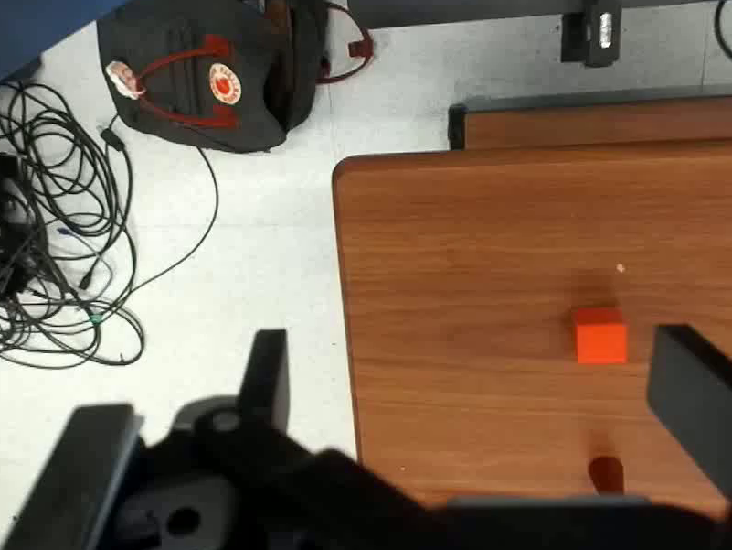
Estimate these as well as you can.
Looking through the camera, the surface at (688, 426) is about 13.9 centimeters away.
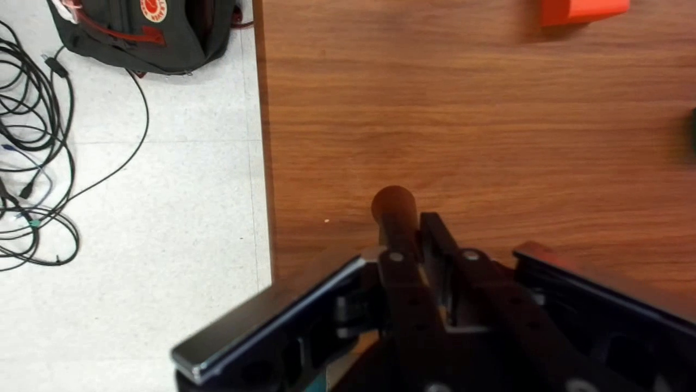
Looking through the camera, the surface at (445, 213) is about 25.6 centimeters away.
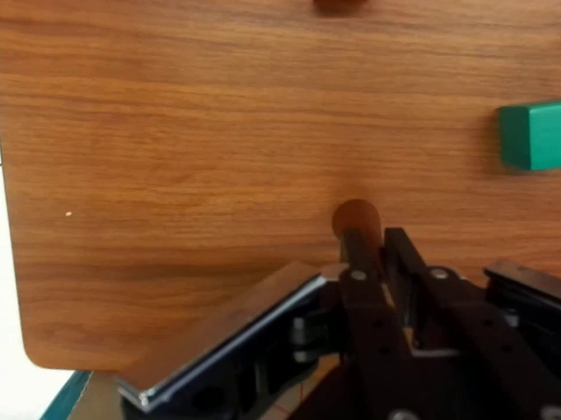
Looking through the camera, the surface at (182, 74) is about 22.0 centimeters away.
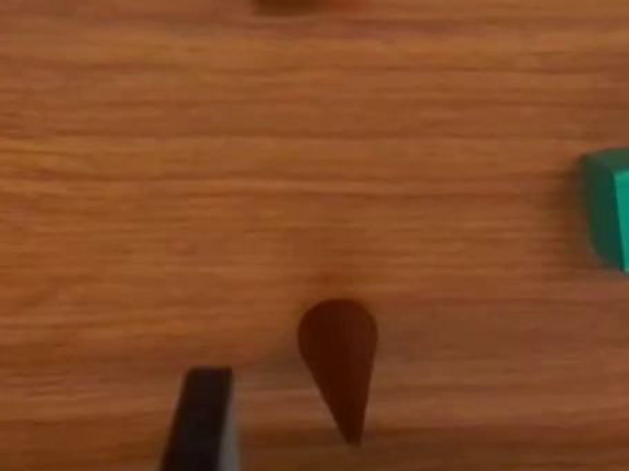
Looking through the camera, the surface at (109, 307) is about 30.7 centimeters away.
